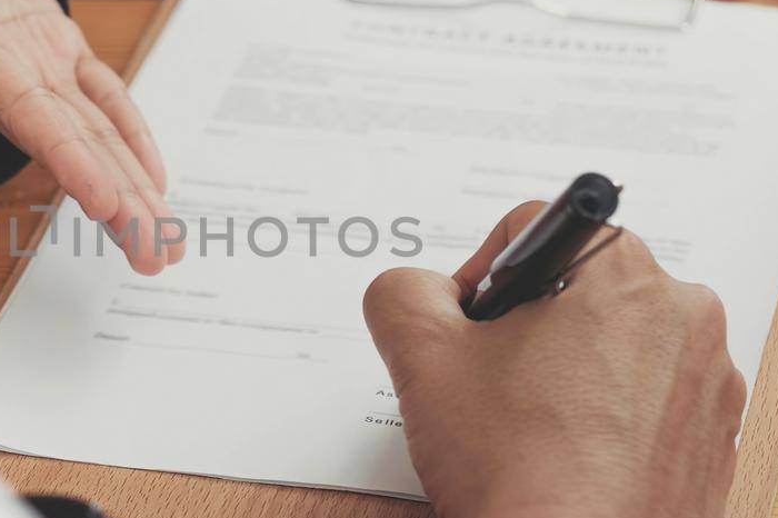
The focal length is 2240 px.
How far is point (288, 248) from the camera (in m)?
0.66
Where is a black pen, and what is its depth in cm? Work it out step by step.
Location: (545, 249)
Edges: (474, 320), (612, 181)
Span in the image = √((612 − 474)² + (320 − 181)²) = 196 px
Real span ≈ 4.9 cm
Depth = focal length × real span / span in the image = 2240 × 4.9 / 196 = 56.0 cm
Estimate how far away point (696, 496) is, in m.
0.53
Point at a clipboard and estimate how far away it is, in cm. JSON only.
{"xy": [764, 389], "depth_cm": 59.1}
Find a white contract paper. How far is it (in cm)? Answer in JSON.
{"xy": [371, 198], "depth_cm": 66.6}
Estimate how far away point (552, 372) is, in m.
0.55
